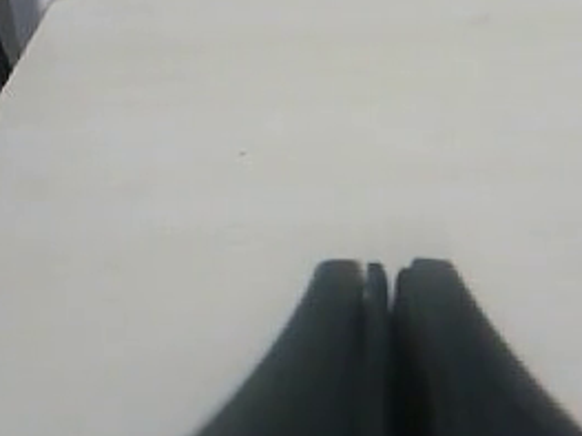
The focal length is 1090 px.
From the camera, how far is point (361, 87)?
0.549 m

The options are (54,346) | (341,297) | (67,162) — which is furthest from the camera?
(67,162)

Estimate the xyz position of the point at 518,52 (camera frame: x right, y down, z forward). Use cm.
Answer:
(11.9, -8.6, 55.5)

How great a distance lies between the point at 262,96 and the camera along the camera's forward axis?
1.825 ft

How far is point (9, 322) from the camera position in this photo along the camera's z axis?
1.464 feet

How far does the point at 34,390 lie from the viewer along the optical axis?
0.414m

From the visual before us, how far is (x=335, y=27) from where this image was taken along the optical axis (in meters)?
0.604

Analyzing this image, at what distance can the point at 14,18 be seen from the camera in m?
0.777

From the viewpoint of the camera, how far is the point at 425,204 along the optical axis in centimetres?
46.5

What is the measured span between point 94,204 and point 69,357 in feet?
0.313

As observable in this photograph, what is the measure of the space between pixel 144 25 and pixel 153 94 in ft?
0.271

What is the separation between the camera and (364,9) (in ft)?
2.023

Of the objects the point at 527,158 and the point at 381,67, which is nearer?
the point at 527,158

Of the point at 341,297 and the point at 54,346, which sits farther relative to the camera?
the point at 54,346

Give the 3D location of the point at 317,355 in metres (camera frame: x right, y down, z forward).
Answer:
(0.002, 0.012, 0.095)

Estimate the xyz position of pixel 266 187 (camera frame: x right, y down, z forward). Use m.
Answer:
(-0.011, -0.014, 0.492)

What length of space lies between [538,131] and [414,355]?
0.415 meters

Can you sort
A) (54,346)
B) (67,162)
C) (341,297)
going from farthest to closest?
(67,162) → (54,346) → (341,297)

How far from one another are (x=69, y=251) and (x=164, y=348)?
0.266 ft

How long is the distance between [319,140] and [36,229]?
5.19 inches

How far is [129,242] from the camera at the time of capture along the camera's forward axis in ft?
1.563

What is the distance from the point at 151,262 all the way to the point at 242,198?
0.051m
